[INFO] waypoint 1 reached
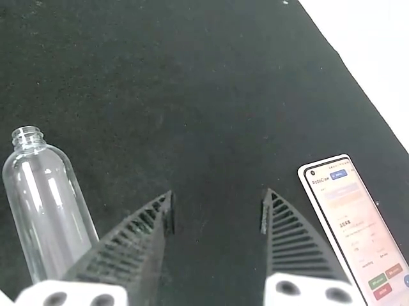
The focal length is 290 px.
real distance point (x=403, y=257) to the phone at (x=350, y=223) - 7.4 centimetres
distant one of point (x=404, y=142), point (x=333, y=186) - point (x=404, y=142)
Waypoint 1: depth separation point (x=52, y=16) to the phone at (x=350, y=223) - 5.1 centimetres
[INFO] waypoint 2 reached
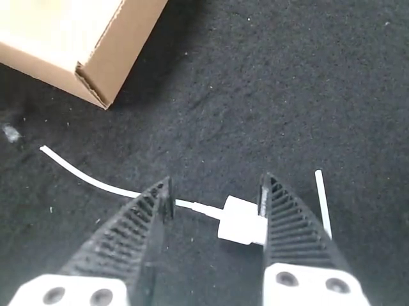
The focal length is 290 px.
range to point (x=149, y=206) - 11.0 centimetres
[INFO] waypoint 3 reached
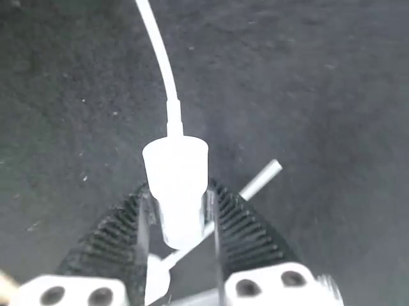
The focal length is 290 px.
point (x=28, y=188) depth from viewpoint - 15.0 centimetres
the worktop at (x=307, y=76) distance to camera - 14.3 centimetres
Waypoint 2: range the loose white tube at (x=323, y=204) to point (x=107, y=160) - 13.0 centimetres
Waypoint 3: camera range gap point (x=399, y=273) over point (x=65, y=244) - 4.7 centimetres
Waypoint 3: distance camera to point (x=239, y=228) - 10.2 centimetres
